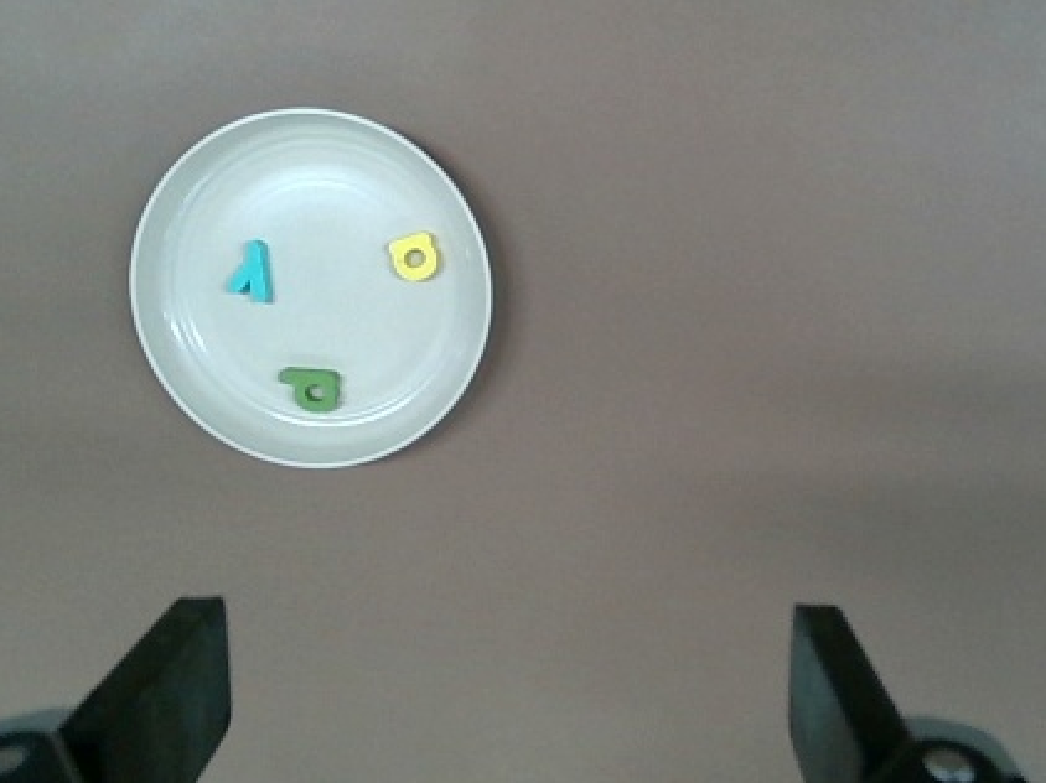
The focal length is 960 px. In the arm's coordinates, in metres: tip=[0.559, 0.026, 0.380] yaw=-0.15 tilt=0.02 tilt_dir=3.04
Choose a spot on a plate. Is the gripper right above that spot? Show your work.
Plate: pixel (308, 266)
Spot straight below the gripper: (572, 303)
Gap right in the image ≈ -0.148 m
Gap up in the image ≈ 0.023 m
Image right, in the arm's axes = (cos(yaw), sin(yaw)) = (cos(-0.15), sin(-0.15)) = (0.989, -0.149)
Image up, in the arm's axes = (-sin(yaw), cos(yaw)) = (0.149, 0.989)
Move = gap right × image right + gap up × image up = -0.148 × (0.989, -0.149) + 0.023 × (0.149, 0.989) = (-0.143, 0.045) m
New position = tip + move = (0.559, 0.026) + (-0.143, 0.045) = (0.416, 0.071) m
Distance to move = √((-0.143)² + 0.045²) = 0.150 m
Lined up (within 0.02 m)? 0.150 ≥ 0.02, so no
